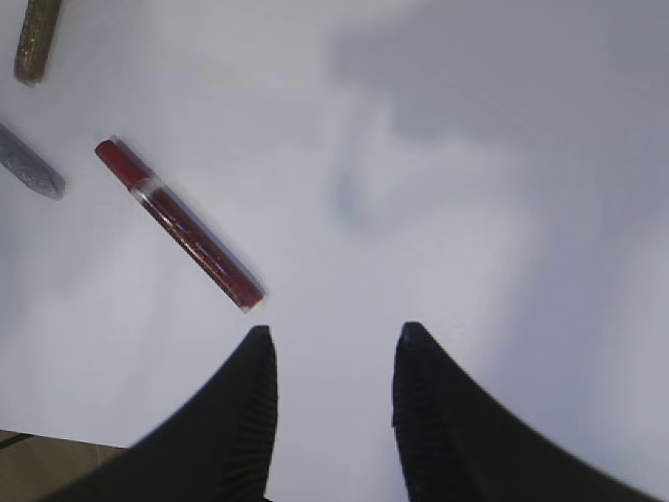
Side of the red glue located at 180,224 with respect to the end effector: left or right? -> Left.
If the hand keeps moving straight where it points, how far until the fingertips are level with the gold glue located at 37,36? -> 0.227 meters.
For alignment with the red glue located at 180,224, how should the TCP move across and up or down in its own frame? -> 0.084 meters left, 0.046 meters down.
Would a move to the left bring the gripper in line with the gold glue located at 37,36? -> Yep.
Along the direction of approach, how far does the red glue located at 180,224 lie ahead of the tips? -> 0.175 meters.
